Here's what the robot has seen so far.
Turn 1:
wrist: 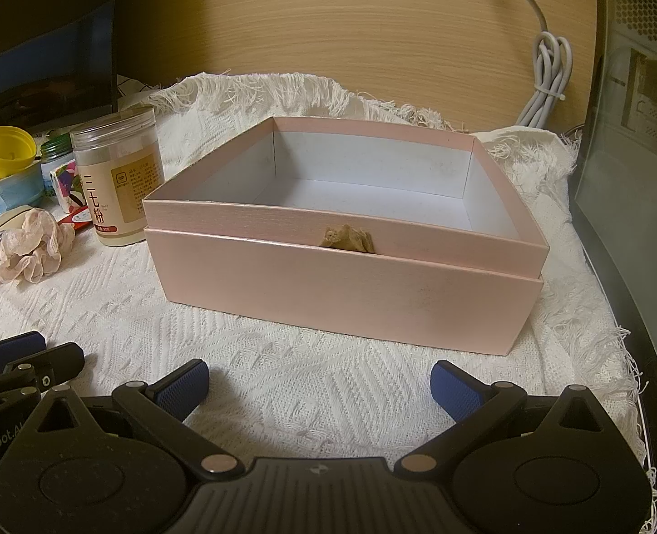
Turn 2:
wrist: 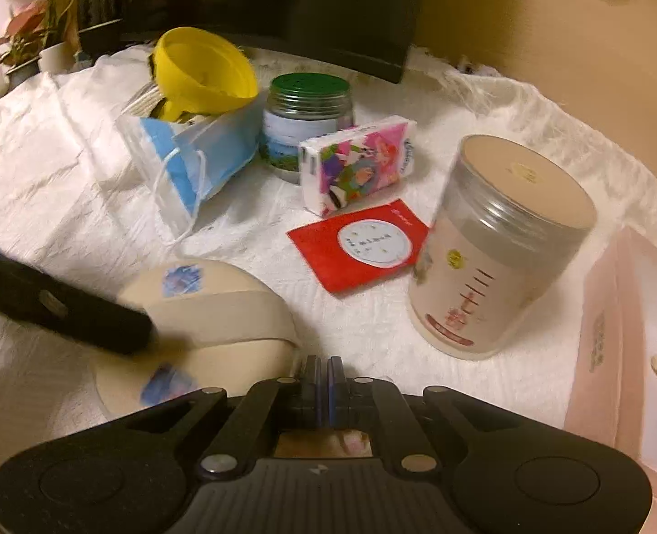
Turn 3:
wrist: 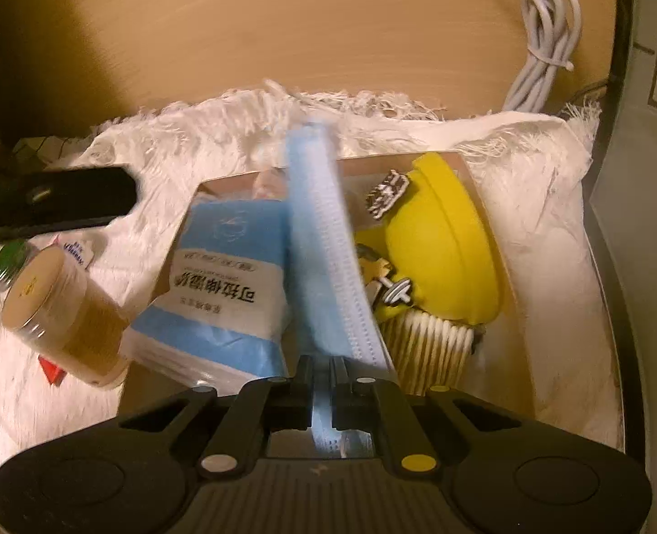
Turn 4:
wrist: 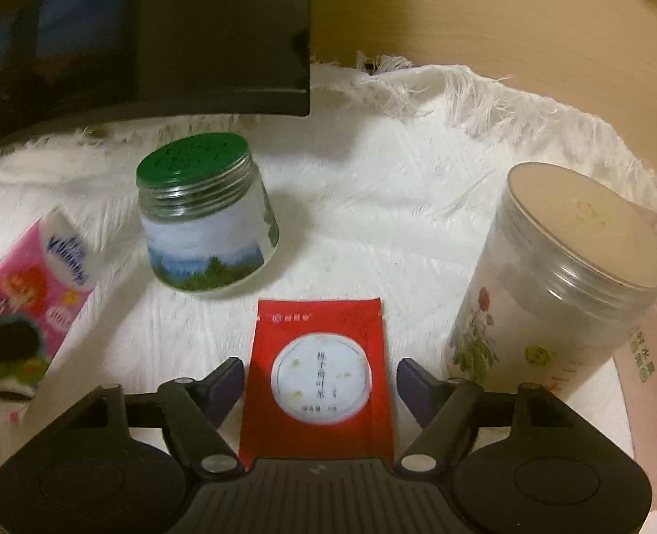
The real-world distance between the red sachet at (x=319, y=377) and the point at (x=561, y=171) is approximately 139 mm.
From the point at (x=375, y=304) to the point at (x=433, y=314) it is 34 mm.
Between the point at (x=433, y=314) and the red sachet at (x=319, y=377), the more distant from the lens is the point at (x=433, y=314).
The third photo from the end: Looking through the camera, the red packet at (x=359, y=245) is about 231 mm away.
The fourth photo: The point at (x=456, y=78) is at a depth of 217 mm.
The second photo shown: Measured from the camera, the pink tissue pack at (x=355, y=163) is 241 mm away.
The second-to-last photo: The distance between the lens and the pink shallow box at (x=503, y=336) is 148 mm.
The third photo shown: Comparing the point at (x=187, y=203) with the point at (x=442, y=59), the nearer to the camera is the point at (x=442, y=59).
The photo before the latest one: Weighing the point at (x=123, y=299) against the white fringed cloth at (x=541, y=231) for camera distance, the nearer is the white fringed cloth at (x=541, y=231).
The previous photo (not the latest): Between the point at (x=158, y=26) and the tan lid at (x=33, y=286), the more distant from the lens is the point at (x=158, y=26).
